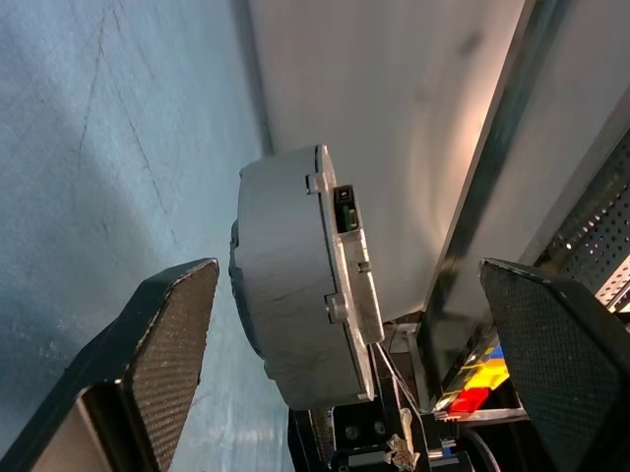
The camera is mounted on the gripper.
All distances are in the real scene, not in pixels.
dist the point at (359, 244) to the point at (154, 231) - 14.8 cm
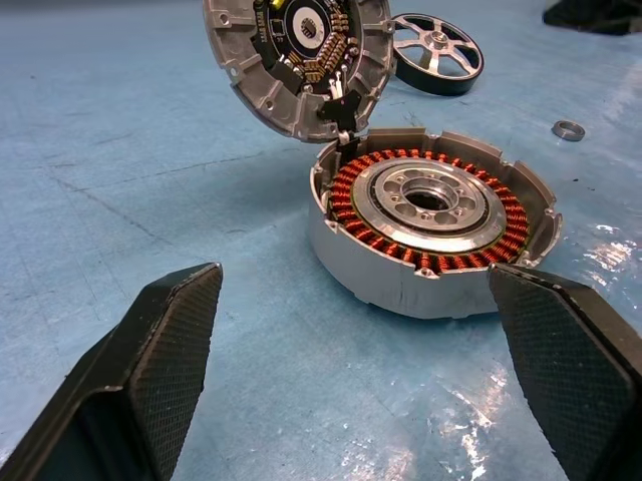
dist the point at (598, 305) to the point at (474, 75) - 28.4 cm
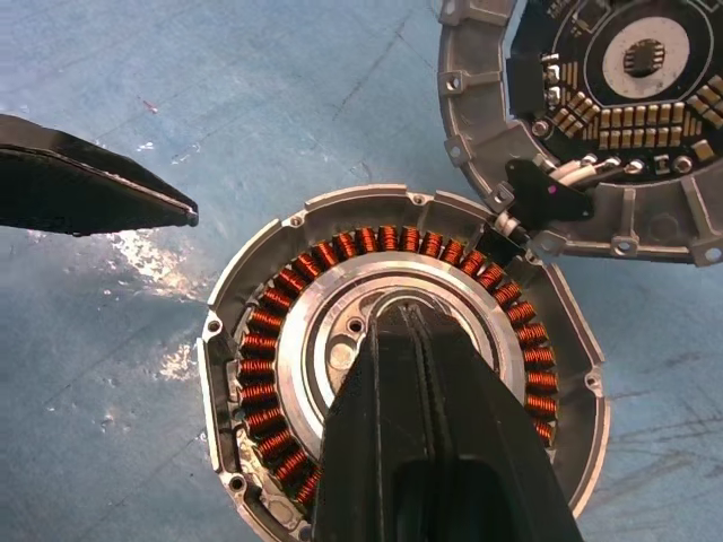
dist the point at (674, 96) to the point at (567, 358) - 6.4 cm
